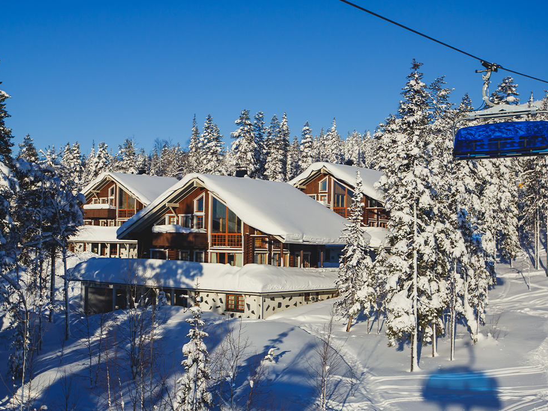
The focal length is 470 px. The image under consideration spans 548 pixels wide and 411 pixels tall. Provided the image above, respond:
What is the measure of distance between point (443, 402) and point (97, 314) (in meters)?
24.1

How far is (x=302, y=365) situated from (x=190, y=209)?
17.4 m

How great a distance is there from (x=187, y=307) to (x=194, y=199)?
27.3 feet

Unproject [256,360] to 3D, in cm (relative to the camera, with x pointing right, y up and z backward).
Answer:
(-76, -661, -2012)

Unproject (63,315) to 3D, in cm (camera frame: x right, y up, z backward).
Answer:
(-1508, -786, -3402)

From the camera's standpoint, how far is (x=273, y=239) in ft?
104

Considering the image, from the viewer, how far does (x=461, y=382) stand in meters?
19.6

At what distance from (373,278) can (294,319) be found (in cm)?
546

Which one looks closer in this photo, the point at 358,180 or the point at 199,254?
the point at 358,180

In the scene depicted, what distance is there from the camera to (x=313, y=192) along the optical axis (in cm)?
4542

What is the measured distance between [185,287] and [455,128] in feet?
73.6

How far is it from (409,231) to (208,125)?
51.7 meters

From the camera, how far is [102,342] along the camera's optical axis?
2444 cm

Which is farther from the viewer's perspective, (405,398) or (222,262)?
(222,262)

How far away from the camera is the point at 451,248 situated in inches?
876

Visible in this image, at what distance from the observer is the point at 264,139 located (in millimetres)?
68088

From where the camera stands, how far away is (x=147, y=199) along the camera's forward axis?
48777 mm

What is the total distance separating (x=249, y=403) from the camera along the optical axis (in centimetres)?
1532

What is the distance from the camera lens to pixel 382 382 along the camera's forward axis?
20.0 metres

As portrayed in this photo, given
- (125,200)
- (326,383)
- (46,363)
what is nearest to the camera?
(326,383)

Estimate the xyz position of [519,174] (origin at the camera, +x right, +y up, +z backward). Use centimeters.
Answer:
(2134, 273, -4087)

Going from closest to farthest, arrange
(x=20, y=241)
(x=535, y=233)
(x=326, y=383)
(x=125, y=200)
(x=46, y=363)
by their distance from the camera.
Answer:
(x=326, y=383), (x=46, y=363), (x=20, y=241), (x=535, y=233), (x=125, y=200)
